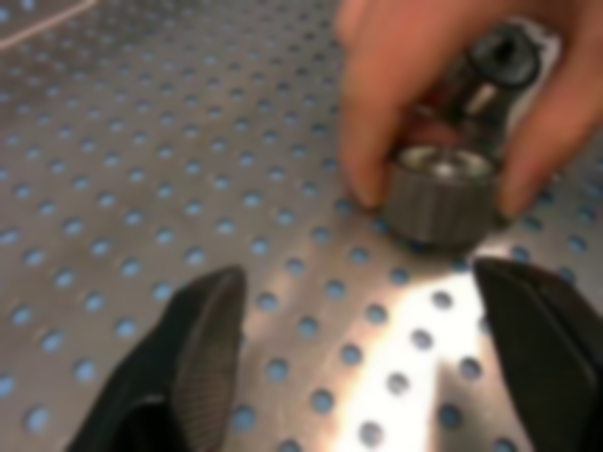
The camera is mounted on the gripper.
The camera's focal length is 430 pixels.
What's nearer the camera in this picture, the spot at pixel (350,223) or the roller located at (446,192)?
roller located at (446,192)
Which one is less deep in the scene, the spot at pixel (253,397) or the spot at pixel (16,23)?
spot at pixel (253,397)
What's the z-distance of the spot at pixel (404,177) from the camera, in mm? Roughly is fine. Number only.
143
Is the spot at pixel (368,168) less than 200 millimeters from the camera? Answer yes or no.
Yes.
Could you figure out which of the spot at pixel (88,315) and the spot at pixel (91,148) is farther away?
spot at pixel (91,148)
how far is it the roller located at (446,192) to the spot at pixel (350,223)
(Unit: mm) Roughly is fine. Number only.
43
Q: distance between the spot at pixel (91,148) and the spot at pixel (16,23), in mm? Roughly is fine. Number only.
133
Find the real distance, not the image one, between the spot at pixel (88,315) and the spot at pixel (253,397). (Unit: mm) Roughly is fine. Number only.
66
